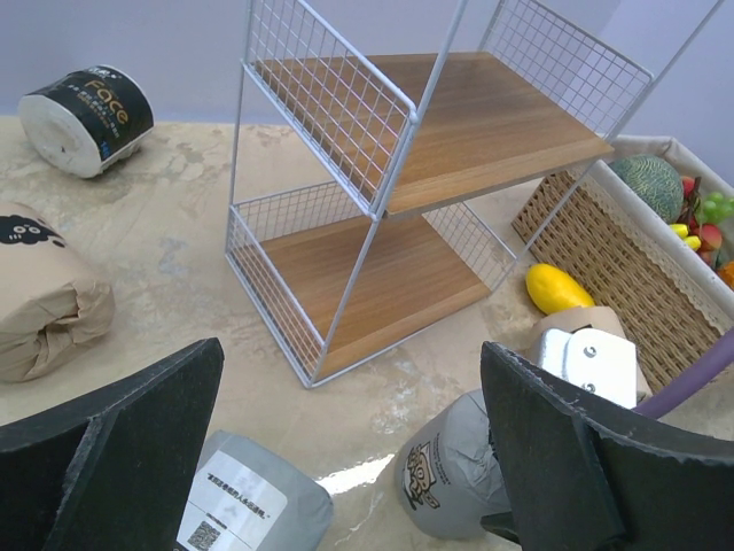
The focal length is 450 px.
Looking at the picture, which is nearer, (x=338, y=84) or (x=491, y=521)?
(x=491, y=521)

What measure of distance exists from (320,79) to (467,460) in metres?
0.32

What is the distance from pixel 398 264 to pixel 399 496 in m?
0.28

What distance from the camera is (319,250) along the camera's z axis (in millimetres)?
565

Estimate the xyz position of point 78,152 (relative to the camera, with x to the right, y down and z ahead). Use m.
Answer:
(-0.336, -0.144, 0.502)

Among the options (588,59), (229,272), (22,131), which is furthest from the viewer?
(588,59)

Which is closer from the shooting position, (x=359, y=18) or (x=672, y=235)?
(x=672, y=235)

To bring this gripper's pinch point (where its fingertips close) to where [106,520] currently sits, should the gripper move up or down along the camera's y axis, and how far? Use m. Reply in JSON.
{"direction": "down", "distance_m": 0.021}

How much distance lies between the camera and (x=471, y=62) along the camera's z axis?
476 mm

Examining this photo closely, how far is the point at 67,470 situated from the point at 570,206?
67.1 cm

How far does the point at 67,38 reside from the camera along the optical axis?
546mm

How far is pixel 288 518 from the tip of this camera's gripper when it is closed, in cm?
20.0

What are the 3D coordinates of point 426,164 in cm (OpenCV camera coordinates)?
(3.8, -8.3, 32.6)

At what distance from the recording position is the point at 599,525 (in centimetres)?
7.5

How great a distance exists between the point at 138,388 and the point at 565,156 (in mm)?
397

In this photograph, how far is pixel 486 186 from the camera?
0.33m

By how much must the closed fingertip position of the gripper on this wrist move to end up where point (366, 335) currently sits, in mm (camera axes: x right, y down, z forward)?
(-1, 39, 356)

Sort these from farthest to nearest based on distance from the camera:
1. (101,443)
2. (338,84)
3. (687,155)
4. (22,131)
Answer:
(687,155), (22,131), (338,84), (101,443)

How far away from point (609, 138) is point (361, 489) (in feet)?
1.36

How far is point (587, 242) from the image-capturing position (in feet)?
2.04

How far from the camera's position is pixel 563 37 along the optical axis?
83.8 cm

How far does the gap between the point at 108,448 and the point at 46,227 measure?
1.278 feet

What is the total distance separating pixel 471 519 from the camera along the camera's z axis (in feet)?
1.13

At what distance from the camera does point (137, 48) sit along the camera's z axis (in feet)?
1.91

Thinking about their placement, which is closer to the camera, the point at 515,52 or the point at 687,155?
the point at 687,155

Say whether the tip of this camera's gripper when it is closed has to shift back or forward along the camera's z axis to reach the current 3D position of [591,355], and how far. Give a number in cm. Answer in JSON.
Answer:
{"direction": "forward", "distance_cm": 5.1}

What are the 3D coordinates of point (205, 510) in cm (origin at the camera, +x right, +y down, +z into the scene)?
(-10.6, 14.6, 27.9)
